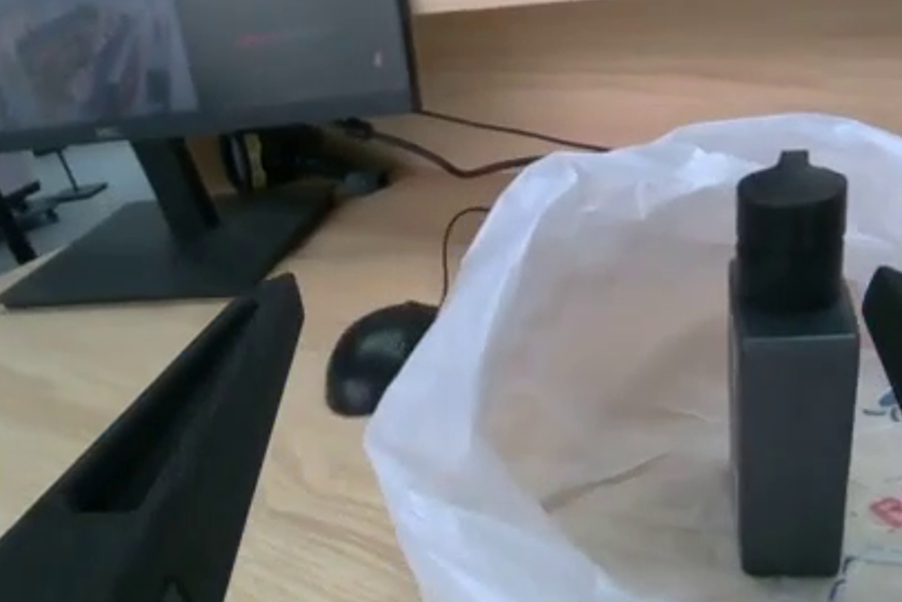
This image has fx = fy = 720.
the bottle near <792, 305> - width (cm): 4
the bottle near <792, 305> size along longest axis (cm): 15
point-to-point distance the bag near <549, 443>–the bottle near <792, 305> (cm): 13
the bag near <549, 443> camera distance (cm): 31
